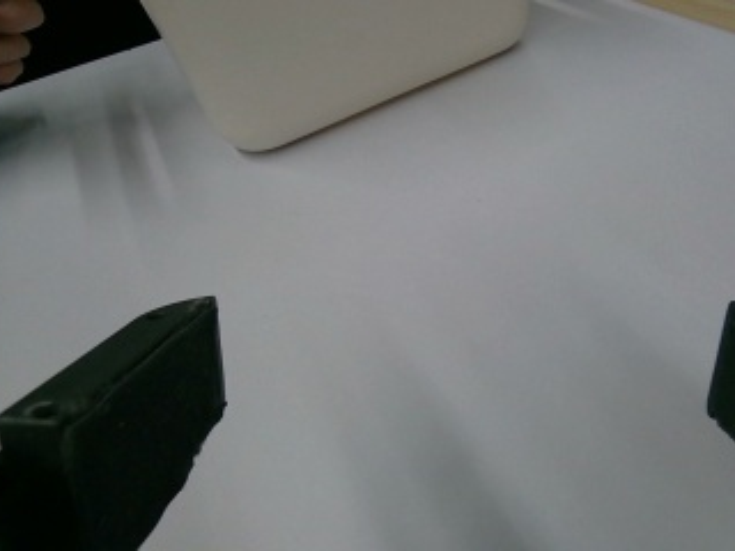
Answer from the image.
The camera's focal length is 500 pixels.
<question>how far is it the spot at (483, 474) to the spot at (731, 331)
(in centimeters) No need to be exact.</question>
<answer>12</answer>
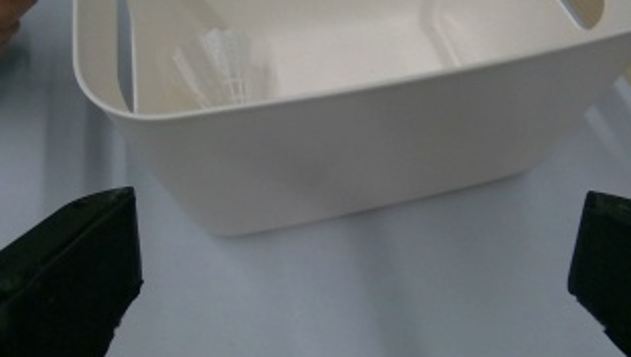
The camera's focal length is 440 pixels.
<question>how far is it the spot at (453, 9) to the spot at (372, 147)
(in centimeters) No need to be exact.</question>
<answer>21</answer>
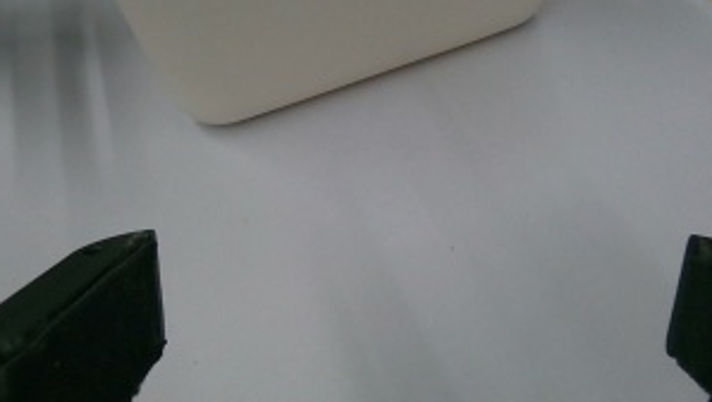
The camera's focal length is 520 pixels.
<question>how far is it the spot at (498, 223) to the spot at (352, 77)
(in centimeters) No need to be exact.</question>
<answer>12</answer>
